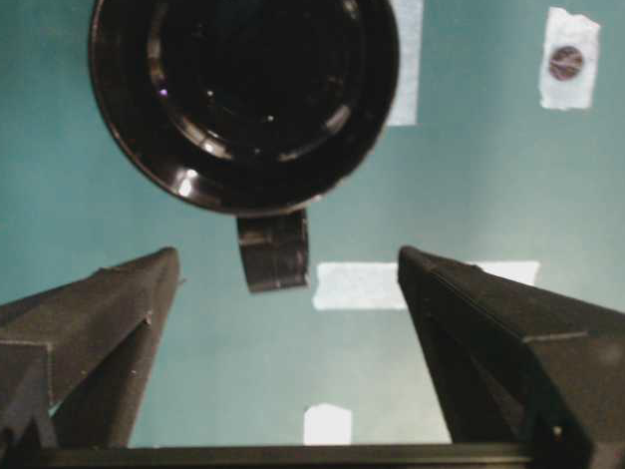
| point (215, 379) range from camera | 244mm. |
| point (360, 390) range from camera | 245mm. |
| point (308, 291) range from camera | 233mm. |
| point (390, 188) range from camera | 221mm. |
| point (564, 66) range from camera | 208mm. |
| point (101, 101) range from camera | 147mm. |
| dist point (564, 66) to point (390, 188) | 69mm. |
